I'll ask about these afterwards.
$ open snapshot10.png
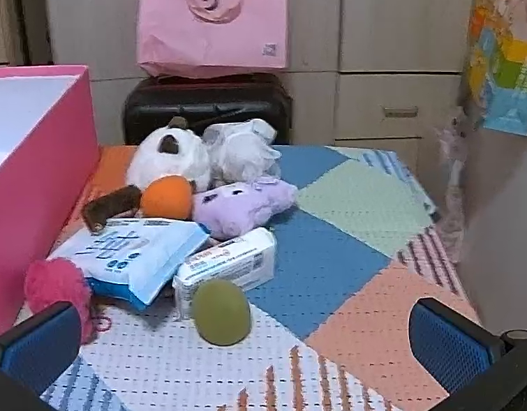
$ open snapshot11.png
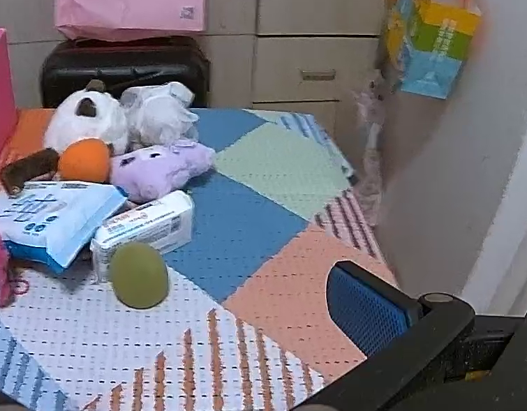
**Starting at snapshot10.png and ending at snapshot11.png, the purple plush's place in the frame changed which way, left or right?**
left

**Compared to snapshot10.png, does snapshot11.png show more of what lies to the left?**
no

